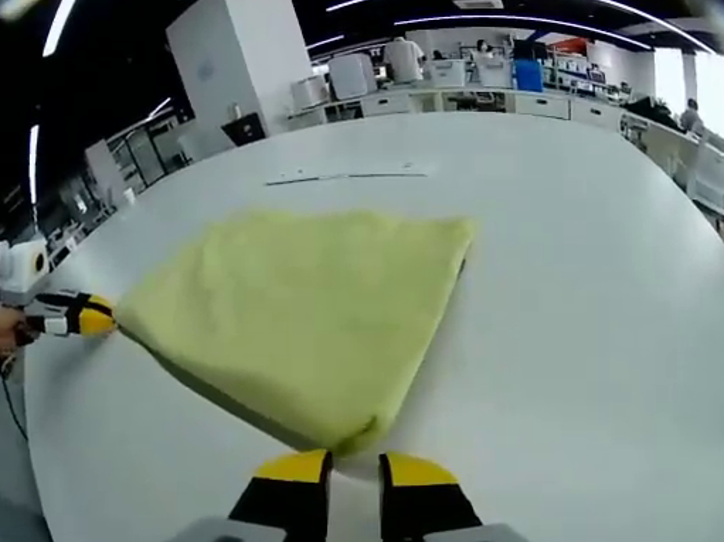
which one is more distant the surface at x=563, y=429 or the surface at x=208, y=231 -> surface at x=208, y=231
Please report the distance between the lens and the surface at x=284, y=317. [inches] Number only. -> 7.8
What's the extra depth of the surface at x=282, y=79 beyond the surface at x=139, y=271? [inches] Number only. -> 83.3
